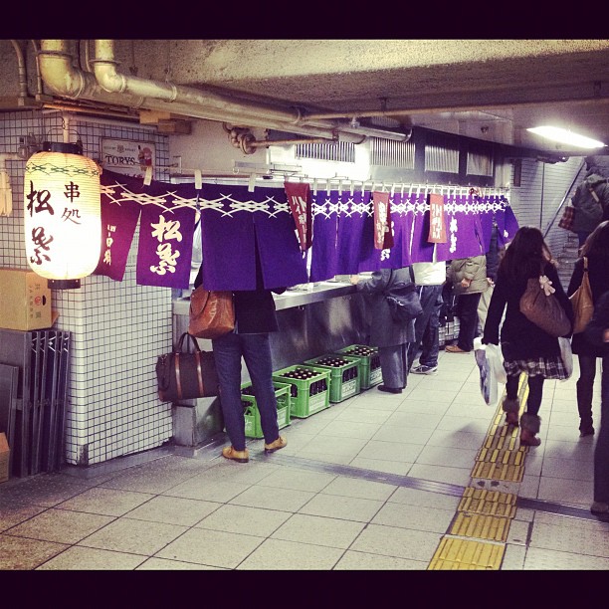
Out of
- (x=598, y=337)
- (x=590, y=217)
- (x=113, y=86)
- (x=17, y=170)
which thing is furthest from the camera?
(x=590, y=217)

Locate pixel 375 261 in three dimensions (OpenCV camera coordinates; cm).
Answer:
(90, -55, 913)

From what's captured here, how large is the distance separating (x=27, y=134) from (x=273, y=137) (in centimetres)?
253

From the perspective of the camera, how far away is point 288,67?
18.5ft

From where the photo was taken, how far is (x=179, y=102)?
6.05m

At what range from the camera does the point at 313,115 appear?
6945 millimetres

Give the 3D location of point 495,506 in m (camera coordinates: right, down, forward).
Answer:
(1.82, 1.93, 6.93)

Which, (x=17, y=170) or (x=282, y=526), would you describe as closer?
(x=282, y=526)

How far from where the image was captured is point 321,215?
26.8ft

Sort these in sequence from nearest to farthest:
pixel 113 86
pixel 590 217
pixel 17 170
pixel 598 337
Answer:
1. pixel 113 86
2. pixel 598 337
3. pixel 17 170
4. pixel 590 217

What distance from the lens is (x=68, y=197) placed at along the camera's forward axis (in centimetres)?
612

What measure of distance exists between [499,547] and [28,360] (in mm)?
4861

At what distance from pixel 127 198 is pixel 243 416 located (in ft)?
9.17

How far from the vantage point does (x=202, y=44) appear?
592 centimetres

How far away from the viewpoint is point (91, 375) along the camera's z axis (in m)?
7.57

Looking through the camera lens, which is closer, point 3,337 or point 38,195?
point 38,195

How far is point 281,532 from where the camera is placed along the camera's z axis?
6262mm

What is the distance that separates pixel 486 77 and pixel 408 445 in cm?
463

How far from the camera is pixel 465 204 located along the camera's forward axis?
38.3ft

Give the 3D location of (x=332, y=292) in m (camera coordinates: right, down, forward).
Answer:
(0.41, -0.18, 10.41)

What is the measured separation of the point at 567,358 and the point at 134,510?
509 cm

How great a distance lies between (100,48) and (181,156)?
103 inches

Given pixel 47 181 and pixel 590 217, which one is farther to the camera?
pixel 590 217
